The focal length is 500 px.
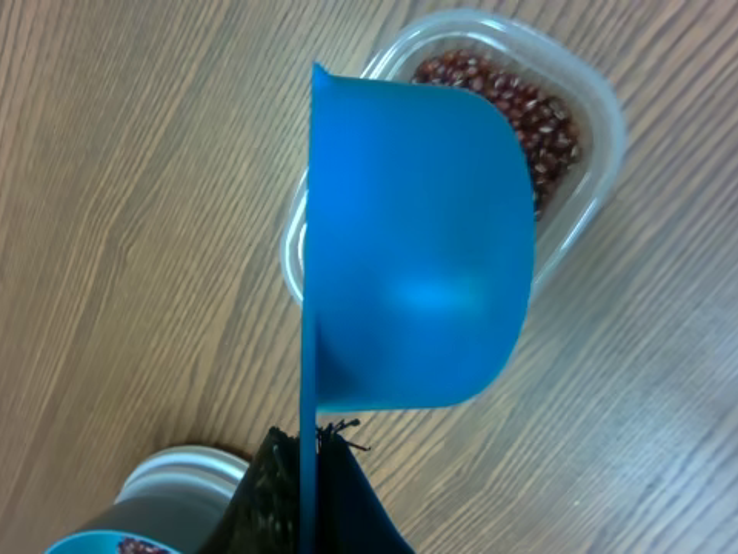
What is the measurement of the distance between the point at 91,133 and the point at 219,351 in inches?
6.97

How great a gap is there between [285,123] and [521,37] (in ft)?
0.488

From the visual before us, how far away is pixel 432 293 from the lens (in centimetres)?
10.1

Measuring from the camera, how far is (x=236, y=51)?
0.984 ft

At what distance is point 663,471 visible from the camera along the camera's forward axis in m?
0.316

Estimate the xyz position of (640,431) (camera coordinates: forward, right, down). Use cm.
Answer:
(31.3, 16.0, 9.2)

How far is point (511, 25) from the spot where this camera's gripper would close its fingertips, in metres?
0.192

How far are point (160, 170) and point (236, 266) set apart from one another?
0.274 feet

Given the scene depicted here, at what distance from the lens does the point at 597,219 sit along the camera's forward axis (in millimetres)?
291

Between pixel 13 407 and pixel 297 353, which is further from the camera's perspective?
pixel 13 407

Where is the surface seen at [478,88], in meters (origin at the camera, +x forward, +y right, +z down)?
(0.243, 0.052, -0.090)

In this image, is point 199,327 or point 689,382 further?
point 199,327

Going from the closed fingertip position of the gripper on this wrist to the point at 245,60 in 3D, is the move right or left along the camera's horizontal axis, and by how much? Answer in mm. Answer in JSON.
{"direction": "left", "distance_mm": 66}

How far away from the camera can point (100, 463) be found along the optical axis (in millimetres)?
386

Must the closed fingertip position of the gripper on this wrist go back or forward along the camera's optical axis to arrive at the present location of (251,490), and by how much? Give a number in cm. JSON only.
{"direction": "back", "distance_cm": 2.7}

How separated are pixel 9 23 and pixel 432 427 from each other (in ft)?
1.317

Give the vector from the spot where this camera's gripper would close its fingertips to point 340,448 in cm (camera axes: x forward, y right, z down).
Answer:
(-1.1, 0.5, -0.6)

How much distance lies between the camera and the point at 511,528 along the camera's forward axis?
0.340m

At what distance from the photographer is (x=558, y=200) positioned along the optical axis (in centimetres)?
24.0

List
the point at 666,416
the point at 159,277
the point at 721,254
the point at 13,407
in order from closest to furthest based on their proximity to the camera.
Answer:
the point at 721,254 → the point at 666,416 → the point at 159,277 → the point at 13,407

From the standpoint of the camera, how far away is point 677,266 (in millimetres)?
290

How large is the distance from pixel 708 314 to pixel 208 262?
0.985ft

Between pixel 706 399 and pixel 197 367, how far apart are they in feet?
1.047

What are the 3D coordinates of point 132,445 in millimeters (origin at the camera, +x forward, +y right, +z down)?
(377, -187, 134)

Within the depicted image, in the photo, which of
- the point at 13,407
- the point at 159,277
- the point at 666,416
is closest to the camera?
the point at 666,416

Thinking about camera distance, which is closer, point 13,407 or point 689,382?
point 689,382

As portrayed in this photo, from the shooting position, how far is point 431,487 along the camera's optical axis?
0.343 meters
